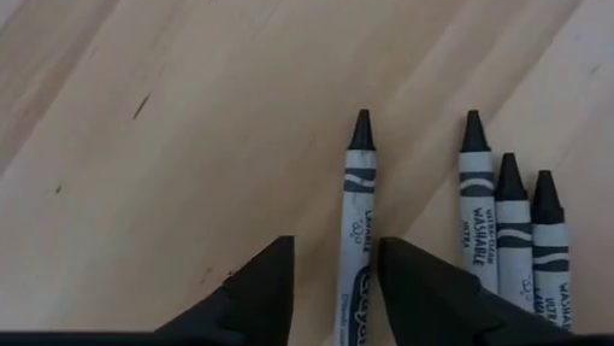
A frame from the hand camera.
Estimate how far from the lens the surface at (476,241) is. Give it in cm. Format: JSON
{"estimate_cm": 9.9}
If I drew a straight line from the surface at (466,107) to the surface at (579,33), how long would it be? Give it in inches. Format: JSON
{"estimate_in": 1.3}
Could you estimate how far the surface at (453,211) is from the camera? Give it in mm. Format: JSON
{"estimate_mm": 103}
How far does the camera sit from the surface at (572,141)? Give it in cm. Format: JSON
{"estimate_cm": 10.0}
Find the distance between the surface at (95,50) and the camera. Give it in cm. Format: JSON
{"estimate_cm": 11.8}
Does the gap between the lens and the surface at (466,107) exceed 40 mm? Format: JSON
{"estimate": true}
